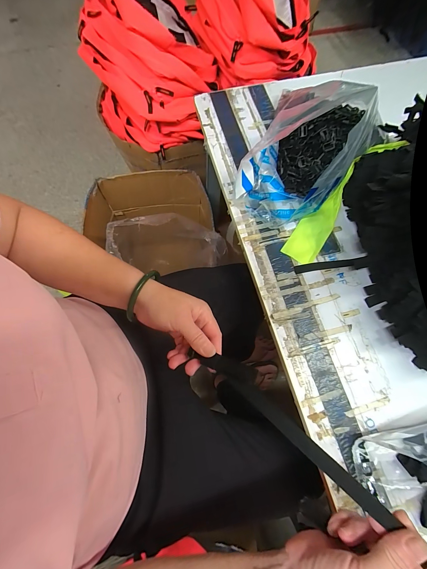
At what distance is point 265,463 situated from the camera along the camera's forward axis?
407mm

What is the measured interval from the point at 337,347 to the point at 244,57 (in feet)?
2.659

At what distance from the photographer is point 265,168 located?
0.477 metres

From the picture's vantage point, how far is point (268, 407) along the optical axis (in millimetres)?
269

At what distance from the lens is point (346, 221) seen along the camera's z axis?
48.2cm

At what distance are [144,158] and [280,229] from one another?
2.238 ft

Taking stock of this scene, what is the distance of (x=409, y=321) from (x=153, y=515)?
449 mm

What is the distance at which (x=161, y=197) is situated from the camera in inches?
39.17

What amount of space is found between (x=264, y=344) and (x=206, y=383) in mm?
267

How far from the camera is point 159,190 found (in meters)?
0.946

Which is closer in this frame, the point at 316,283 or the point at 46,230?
the point at 46,230

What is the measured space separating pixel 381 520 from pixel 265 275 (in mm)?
315

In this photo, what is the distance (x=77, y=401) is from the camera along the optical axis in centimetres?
22.4

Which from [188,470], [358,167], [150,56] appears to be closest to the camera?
[188,470]

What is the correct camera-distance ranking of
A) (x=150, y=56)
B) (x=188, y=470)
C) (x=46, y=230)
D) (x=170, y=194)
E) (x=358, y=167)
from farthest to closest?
(x=170, y=194) > (x=150, y=56) > (x=358, y=167) > (x=188, y=470) > (x=46, y=230)

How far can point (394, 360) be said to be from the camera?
1.302ft

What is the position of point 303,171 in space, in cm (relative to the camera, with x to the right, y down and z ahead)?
(17.6, -22.1, 49.2)

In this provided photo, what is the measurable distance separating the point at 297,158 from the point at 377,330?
34.9 centimetres

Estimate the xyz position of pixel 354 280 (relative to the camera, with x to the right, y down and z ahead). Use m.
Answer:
(0.248, -0.007, 0.441)

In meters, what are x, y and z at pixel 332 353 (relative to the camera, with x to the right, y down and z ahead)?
(0.188, 0.109, 0.396)

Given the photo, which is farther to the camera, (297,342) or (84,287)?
(297,342)

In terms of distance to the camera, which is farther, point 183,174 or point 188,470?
point 183,174

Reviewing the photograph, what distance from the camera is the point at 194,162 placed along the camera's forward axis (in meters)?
0.954
